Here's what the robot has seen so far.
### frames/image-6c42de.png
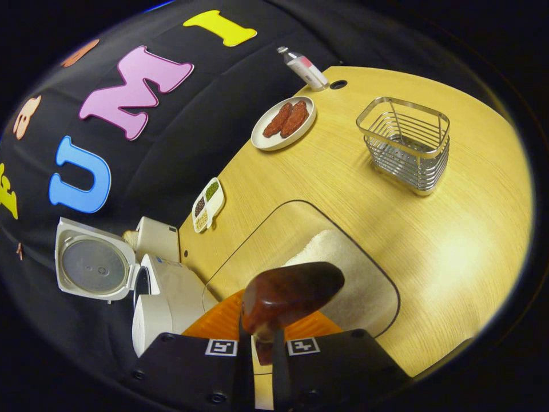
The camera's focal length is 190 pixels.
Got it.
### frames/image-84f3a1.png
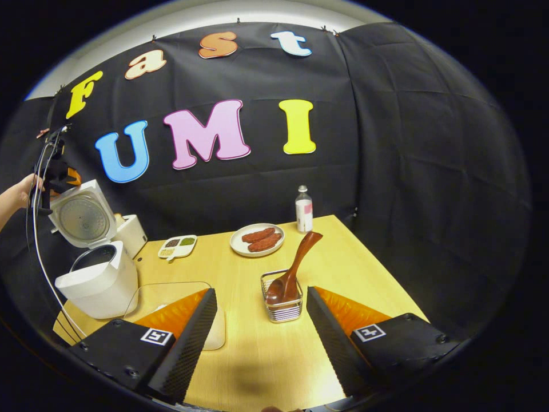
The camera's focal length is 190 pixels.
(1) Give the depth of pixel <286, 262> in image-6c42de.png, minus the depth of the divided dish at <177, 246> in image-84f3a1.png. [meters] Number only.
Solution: -0.378
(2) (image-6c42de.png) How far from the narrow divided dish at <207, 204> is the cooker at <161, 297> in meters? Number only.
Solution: 0.357
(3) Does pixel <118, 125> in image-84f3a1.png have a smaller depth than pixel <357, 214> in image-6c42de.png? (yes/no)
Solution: No
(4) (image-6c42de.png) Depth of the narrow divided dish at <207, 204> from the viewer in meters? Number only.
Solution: 0.518
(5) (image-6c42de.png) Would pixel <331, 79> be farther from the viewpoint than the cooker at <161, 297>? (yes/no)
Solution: Yes
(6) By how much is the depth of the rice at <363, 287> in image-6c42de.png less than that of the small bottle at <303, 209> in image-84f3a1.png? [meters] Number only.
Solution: 0.455
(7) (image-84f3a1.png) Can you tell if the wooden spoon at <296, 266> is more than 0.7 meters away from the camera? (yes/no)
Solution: No
